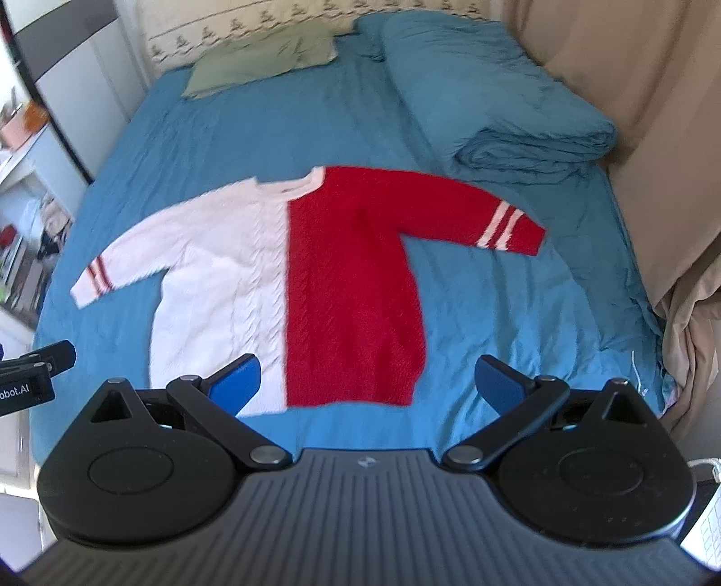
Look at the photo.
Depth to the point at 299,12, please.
about 115.9cm

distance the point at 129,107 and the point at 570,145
about 177.6cm

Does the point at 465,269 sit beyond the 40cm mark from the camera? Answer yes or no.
yes

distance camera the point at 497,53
about 93.8cm

